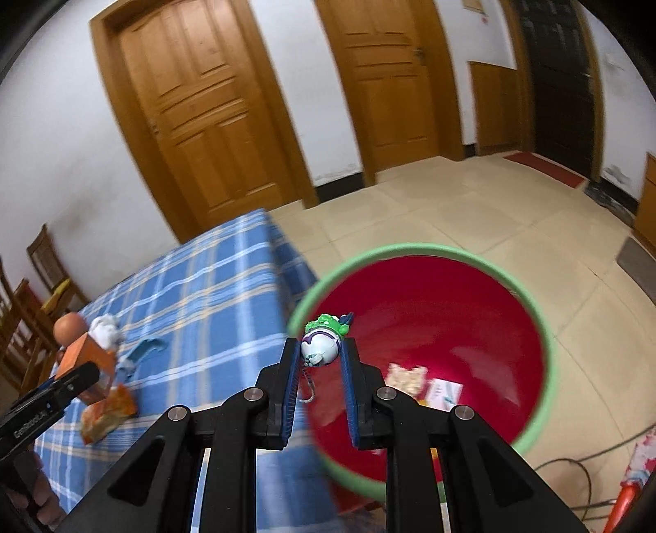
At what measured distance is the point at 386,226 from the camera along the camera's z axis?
1278mm

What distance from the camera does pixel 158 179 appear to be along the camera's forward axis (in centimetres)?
129.1

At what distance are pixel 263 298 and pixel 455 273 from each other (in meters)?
0.20

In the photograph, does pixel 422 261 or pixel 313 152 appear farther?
pixel 313 152

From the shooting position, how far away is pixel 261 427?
0.07 m

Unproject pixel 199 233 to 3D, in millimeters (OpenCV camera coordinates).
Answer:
(-916, -347, 1707)

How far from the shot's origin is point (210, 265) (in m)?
0.32

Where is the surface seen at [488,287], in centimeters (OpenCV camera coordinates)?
(17.2, 0.7, 22.3)

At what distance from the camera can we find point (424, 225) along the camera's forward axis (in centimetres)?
120.8

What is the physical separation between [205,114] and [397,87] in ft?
4.56

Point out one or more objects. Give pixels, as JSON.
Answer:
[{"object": "wrapper", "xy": [109, 414]}]

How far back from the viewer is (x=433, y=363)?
362 mm

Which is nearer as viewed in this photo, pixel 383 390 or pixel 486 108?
pixel 383 390

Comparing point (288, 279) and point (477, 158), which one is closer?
point (288, 279)

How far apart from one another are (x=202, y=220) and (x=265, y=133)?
2.547 feet

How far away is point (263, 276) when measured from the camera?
0.27 m

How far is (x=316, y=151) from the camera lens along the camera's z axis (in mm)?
1441

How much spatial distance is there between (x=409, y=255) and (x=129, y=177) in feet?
5.46
